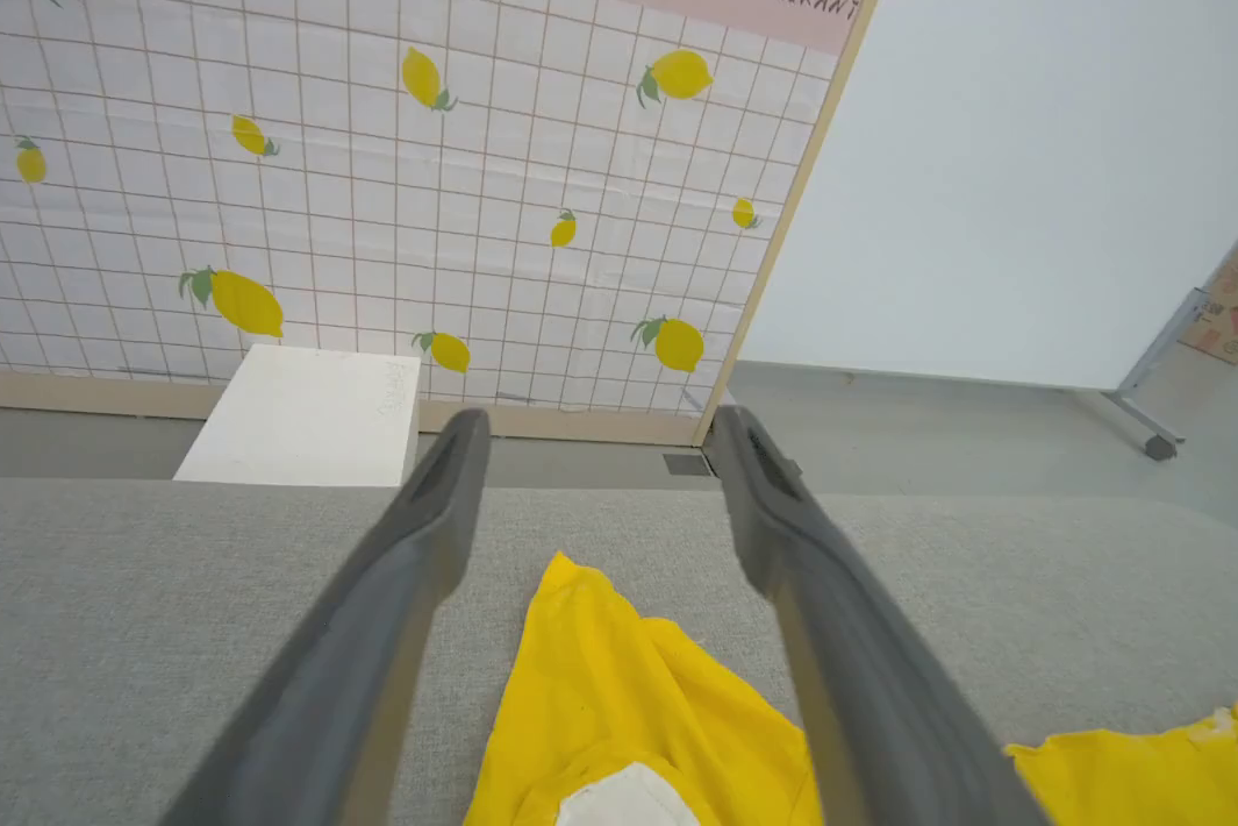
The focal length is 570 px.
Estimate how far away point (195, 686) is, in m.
0.213
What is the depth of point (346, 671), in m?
0.061
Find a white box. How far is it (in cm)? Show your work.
Position in the image: (307, 420)
Opposite edges: (214, 408), (417, 418)
Apparent span = √((417 - 214)² + (418 - 408)²) = 203 px
Physical span ≈ 23.2 cm
Depth = focal length · physical span / apparent span = 570 · 23.2 / 203 = 65.1 cm
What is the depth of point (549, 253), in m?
0.740
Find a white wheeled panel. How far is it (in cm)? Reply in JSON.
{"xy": [997, 185], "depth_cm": 98.0}
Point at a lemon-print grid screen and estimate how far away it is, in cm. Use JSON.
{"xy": [300, 162], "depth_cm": 62.8}
